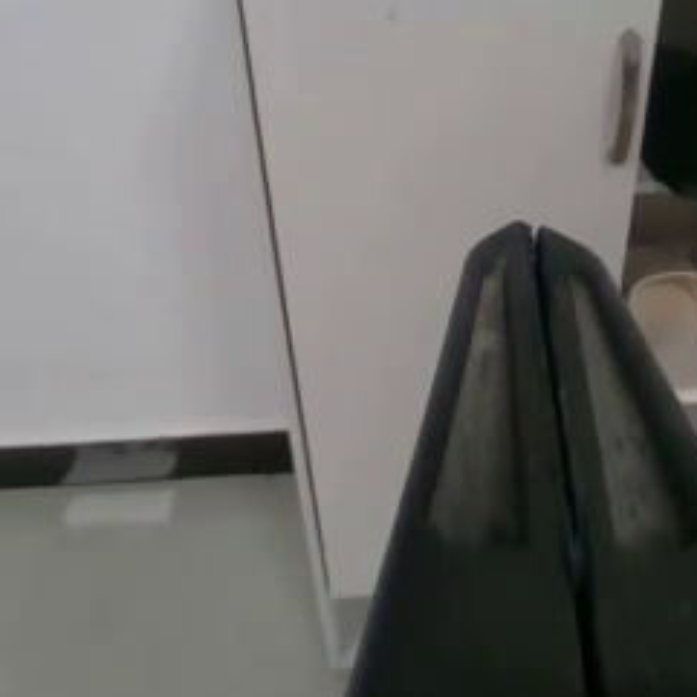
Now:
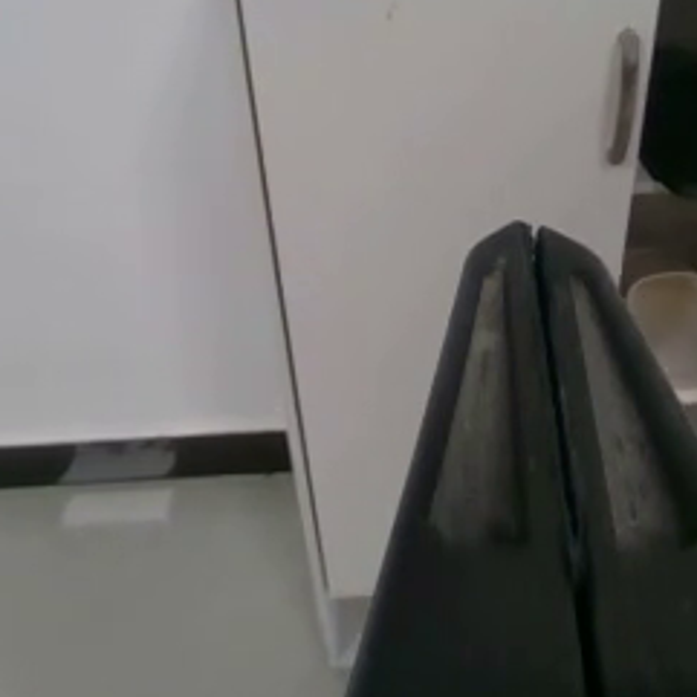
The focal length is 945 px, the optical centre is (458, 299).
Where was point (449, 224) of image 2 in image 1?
[450, 225]
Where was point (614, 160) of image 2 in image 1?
[616, 160]
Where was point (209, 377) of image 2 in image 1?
[211, 378]
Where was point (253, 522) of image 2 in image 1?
[255, 522]
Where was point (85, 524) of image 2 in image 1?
[87, 525]
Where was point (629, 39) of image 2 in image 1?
[630, 39]
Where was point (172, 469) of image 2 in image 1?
[173, 470]
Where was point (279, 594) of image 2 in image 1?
[280, 594]
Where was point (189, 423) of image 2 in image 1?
[191, 424]
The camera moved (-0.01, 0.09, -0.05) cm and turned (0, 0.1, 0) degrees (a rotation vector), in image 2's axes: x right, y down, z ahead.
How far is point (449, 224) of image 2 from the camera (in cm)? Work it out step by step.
Same point in image 1: (450, 225)
Lens distortion: small
Corrected for the turn = (450, 225) rotated by (0, -0.1, 0) degrees = (448, 225)
Parallax in x = 448 - 449 = -1 px, too small to triangulate
Depth ≈ 68.9 cm
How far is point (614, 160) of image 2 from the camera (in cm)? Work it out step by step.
Same point in image 1: (616, 160)
Lens distortion: small
Corrected for the turn = (616, 160) rotated by (0, -0.1, 0) degrees = (614, 160)
Parallax in x = 614 - 614 = 0 px, too small to triangulate
Depth ≈ 65.6 cm
